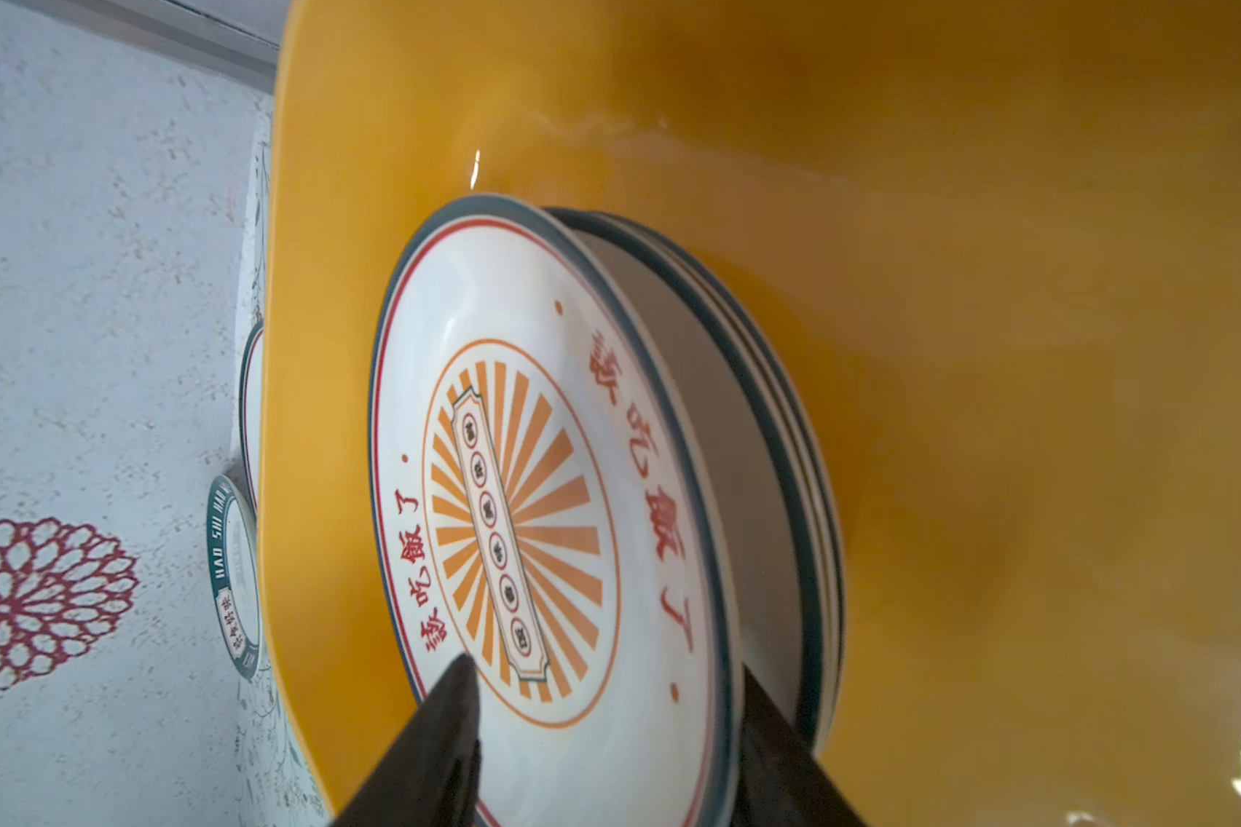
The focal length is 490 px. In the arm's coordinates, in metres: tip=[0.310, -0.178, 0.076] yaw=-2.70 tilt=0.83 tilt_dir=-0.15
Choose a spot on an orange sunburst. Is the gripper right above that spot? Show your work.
Orange sunburst: pixel (524, 513)
Where the gripper would land: (617, 670)
Gap right in the image ~ -0.039 m
Gap up in the image ~ 0.023 m
Image right, in the arm's axes = (cos(yaw), sin(yaw)) = (cos(-2.70), sin(-2.70)) = (-0.904, -0.427)
Image up, in the arm's axes = (-sin(yaw), cos(yaw)) = (0.427, -0.904)
Move = gap right * image right + gap up * image up = -0.039 * (-0.904, -0.427) + 0.023 * (0.427, -0.904) = (0.045, -0.004) m
Target = tip + move = (0.310, -0.178) + (0.045, -0.004) = (0.355, -0.182) m
Distance to move = sqrt(0.045**2 + (-0.004)**2) = 0.045 m
Lined up (within 0.02 m)? 0.045 >= 0.02, so no
